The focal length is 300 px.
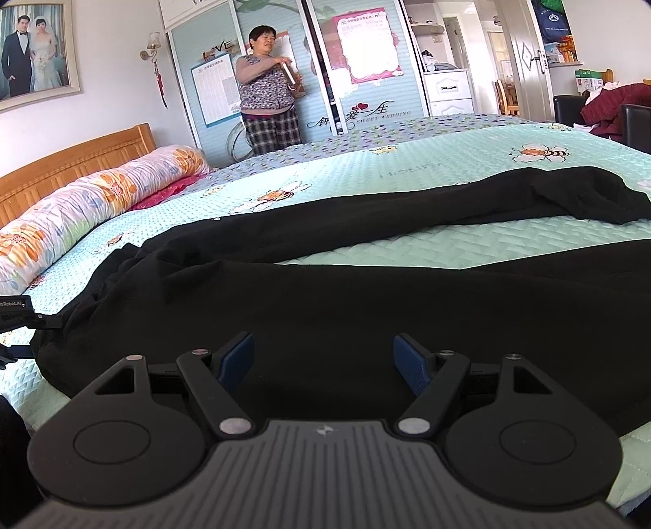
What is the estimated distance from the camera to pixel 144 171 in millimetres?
1209

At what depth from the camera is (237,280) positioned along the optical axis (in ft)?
0.829

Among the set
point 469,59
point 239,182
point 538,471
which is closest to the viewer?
point 538,471

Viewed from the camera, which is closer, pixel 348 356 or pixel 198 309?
pixel 348 356

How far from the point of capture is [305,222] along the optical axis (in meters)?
0.337

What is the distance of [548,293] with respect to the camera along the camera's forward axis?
14.4 cm

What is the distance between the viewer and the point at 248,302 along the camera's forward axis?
23.0 cm

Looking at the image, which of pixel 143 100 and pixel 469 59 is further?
pixel 469 59

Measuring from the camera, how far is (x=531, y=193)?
0.253m

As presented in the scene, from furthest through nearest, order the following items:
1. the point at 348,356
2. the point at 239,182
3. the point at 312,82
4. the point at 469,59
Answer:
the point at 469,59 > the point at 312,82 > the point at 239,182 > the point at 348,356

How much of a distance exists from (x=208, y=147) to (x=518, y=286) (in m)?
2.912

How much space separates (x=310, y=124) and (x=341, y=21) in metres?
0.957

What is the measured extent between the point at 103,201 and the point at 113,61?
1526 mm

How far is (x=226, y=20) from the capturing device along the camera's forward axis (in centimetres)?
190.7

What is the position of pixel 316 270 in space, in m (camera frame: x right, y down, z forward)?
(-0.008, 0.004, 0.228)

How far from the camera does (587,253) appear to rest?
0.538 feet

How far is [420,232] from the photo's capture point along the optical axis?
0.289m

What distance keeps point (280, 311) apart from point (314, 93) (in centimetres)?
246.5

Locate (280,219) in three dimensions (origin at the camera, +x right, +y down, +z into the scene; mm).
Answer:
(-54, -53, 347)

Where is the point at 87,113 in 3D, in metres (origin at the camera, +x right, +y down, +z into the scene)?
(-1.553, -0.985, 1.305)

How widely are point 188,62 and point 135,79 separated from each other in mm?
658

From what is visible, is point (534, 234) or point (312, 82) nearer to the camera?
point (534, 234)

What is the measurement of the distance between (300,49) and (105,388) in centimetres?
267.4
